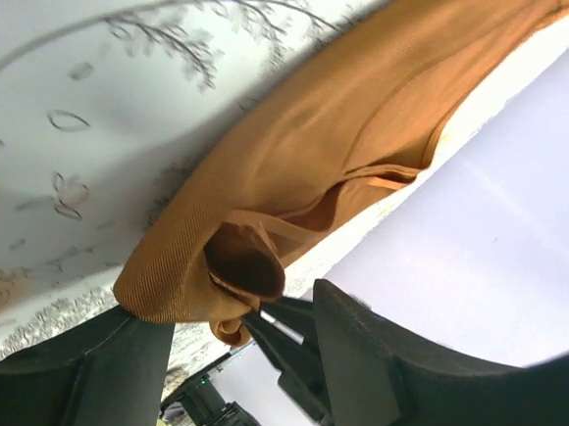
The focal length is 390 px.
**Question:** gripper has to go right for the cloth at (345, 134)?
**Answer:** Yes.

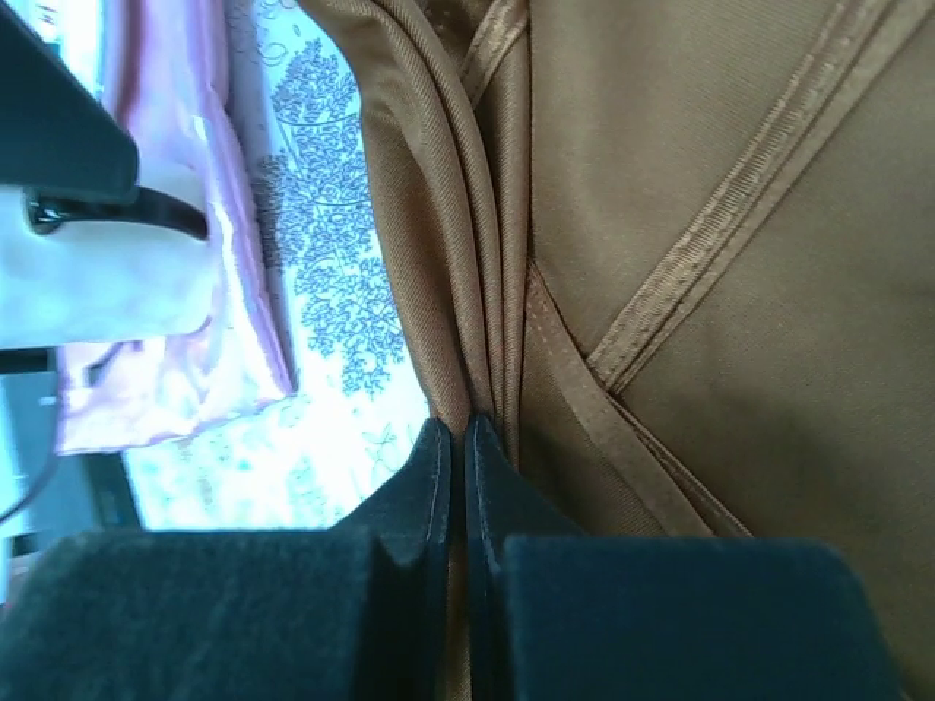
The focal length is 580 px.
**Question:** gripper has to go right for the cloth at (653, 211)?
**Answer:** Yes.

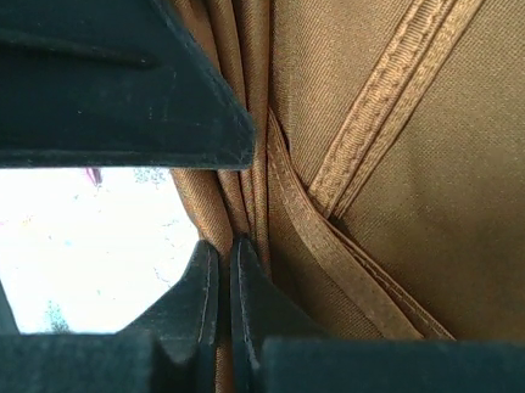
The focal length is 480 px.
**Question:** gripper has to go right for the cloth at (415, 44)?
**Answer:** Yes.

